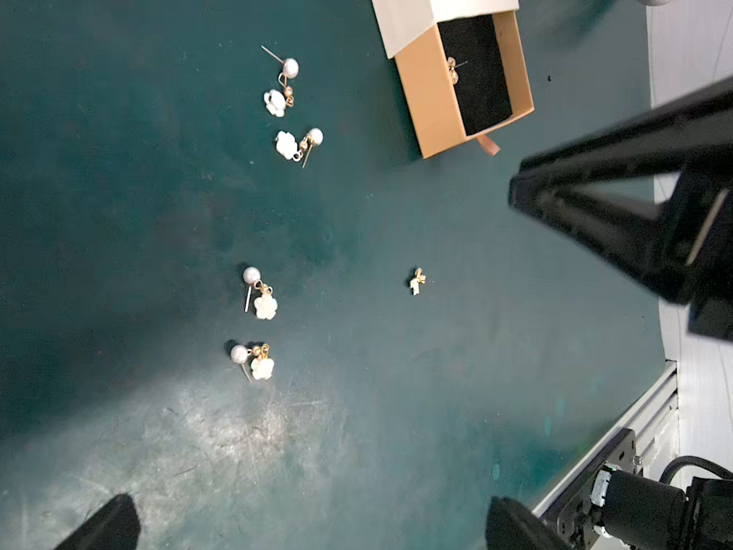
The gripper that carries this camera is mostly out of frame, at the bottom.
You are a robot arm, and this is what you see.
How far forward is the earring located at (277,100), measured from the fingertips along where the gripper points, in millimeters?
That'd be 136mm.
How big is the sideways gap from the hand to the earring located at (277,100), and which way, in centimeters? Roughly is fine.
Approximately 2cm left.
